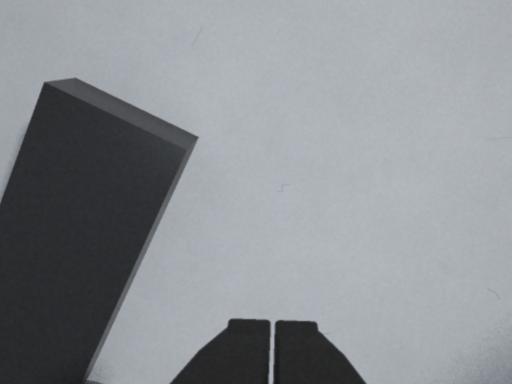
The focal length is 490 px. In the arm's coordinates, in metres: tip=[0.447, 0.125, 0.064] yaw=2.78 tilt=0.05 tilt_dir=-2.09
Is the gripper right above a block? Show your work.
Block: pixel (69, 238)
Where the gripper would land: (275, 188)
Gap right in the image ≈ -0.080 m
Gap up in the image ≈ -0.015 m
Image right, in the arm's axes = (cos(yaw), sin(yaw)) = (cos(2.78), sin(2.78)) = (-0.935, 0.354)
Image up, in the arm's axes = (-sin(yaw), cos(yaw)) = (-0.354, -0.935)
Move = gap right · image right + gap up · image up = -0.080 · (-0.935, 0.354) + (-0.015) · (-0.354, -0.935) = (0.080, -0.014) m
Goal = tip + move = (0.447, 0.125) + (0.080, -0.014) = (0.527, 0.111) m
Distance to move = √(0.080² + (-0.014)²) = 0.081 m
Lined up (within 0.02 m)? 0.081 ≥ 0.02, so no
